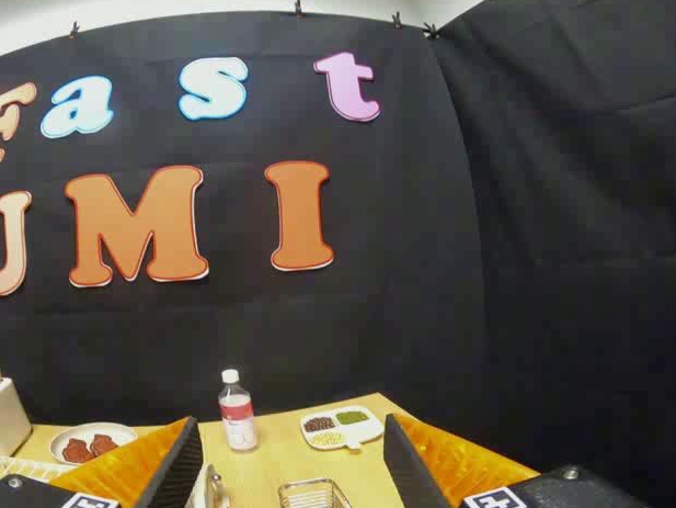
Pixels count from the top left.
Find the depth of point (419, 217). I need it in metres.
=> Approximately 0.946 metres.
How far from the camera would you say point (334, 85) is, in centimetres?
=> Approximately 93.2 centimetres.
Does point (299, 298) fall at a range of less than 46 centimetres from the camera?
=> No.
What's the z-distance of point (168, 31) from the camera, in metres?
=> Approximately 0.793 metres.
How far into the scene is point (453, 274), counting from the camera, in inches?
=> Approximately 37.3 inches.
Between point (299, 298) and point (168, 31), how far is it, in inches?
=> Approximately 39.1 inches.
